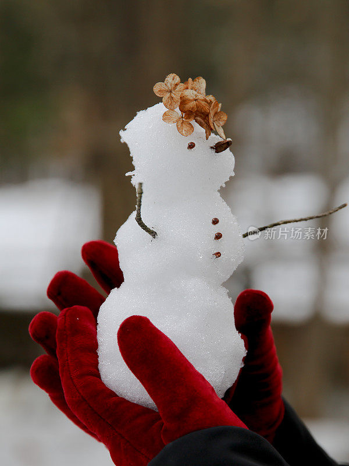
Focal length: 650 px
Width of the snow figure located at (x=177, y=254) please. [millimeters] It's about 77 millimeters across.
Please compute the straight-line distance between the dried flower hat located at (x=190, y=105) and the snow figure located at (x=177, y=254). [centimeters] ~9.1 centimeters
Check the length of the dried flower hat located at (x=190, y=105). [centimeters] I'd say 5.3 centimeters.
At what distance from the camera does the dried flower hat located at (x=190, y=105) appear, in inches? Around 15.4 inches.
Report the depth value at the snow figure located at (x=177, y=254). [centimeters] 39.9 centimeters, roughly.
